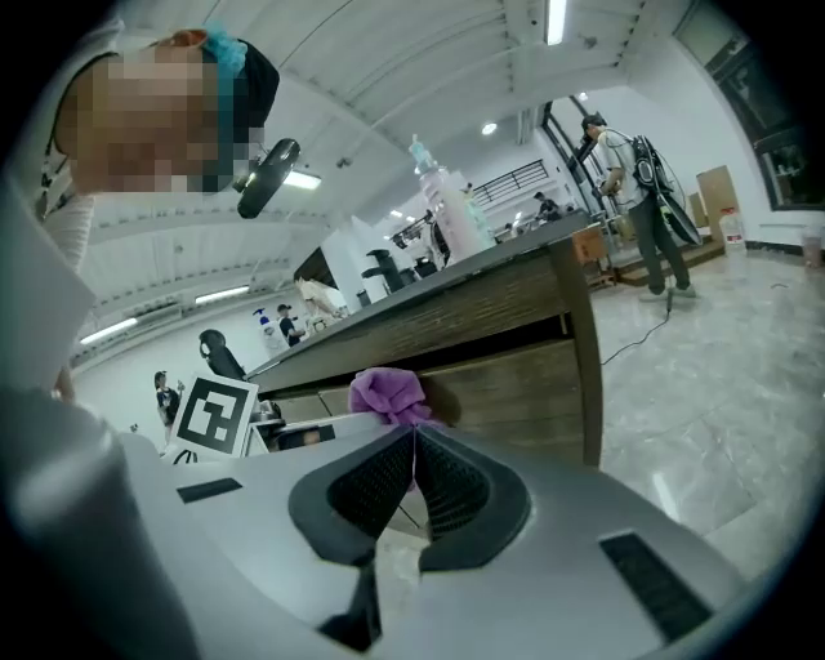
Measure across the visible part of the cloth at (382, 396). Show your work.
Real size ≈ 7.9 cm
Endpoints: (348, 396), (426, 396)
Size in pixels = 426 - 348 = 78 px
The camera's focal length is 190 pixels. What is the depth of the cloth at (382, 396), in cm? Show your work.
Distance from the camera = focal length · real size / size in pixels = 190 · 7.9 / 78 = 19.2 cm
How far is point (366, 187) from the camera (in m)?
2.894
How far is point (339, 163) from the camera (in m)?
1.755
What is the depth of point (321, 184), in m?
2.362
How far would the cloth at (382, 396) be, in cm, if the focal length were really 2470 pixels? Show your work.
Distance from the camera = focal length · real size / size in pixels = 2470 · 7.9 / 78 = 250.2 cm
